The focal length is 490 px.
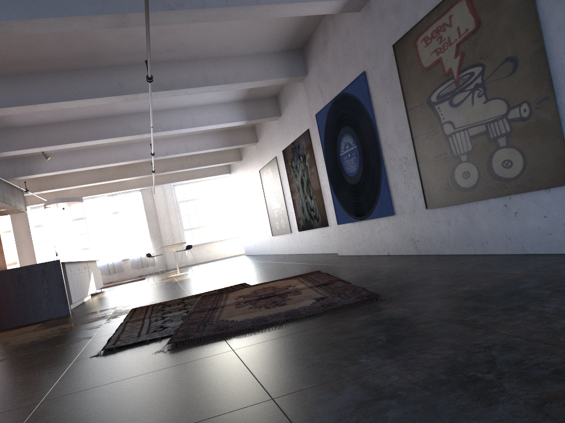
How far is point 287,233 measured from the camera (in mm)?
13537

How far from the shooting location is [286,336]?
3.15 meters

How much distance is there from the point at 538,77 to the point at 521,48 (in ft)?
1.07

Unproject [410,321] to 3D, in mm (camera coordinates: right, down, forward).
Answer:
(628, 587, 2868)

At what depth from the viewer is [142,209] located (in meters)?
21.9

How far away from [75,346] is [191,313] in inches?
43.3

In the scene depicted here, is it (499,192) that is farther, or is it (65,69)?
(65,69)

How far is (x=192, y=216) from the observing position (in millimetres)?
22752

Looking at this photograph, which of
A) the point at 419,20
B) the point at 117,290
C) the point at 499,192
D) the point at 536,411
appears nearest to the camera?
the point at 536,411

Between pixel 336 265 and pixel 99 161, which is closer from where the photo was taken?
pixel 336 265

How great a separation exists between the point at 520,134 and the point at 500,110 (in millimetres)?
332

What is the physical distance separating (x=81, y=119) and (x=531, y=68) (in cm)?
954

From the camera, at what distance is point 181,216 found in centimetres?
2259

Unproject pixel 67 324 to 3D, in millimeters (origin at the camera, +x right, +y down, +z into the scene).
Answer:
(-3291, 1423, 6809)

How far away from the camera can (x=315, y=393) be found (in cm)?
198

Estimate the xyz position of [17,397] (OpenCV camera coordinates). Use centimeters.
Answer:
(-173, 107, 296)

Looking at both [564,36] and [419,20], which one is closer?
[564,36]

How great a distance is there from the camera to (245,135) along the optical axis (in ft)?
48.4

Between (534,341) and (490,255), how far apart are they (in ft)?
10.2

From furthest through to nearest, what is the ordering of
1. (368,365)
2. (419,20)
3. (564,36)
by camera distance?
(419,20), (564,36), (368,365)

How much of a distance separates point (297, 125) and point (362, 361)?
9212 millimetres

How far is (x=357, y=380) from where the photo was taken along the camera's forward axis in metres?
2.03

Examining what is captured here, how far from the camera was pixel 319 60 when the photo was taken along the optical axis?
336 inches
